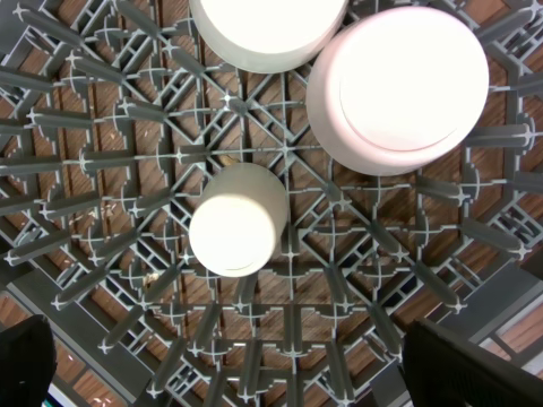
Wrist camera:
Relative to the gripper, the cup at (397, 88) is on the right.
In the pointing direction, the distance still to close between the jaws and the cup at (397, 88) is 16.2 cm.
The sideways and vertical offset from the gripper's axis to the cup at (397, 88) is 10.4 cm right and 4.1 cm up.
